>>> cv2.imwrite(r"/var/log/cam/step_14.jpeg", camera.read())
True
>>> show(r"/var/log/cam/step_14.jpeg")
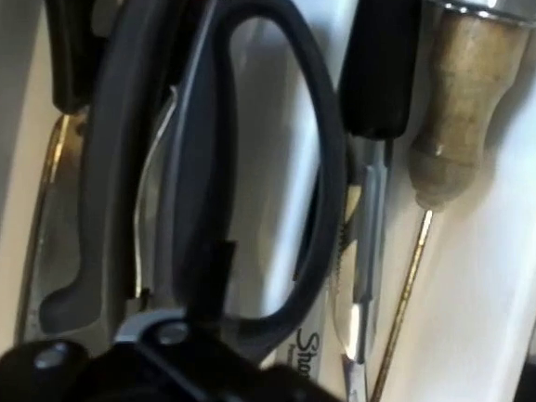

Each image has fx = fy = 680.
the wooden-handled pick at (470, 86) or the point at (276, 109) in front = point at (276, 109)
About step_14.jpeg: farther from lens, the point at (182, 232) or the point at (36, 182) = point at (36, 182)
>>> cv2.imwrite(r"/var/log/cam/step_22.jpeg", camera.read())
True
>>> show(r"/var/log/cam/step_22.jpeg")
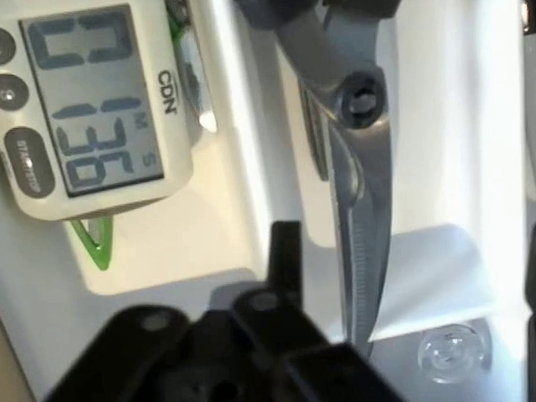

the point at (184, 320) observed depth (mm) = 119
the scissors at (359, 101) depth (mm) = 222
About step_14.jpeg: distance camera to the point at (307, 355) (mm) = 238
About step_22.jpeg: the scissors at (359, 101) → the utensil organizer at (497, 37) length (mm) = 51
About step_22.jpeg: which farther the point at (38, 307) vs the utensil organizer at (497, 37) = point at (38, 307)
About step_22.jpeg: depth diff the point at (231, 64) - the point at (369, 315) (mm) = -41
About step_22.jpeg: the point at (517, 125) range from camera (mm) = 232
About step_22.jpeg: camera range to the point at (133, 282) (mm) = 292
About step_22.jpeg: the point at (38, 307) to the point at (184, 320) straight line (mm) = 158
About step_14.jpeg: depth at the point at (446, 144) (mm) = 231
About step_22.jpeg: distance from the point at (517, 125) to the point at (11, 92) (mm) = 168
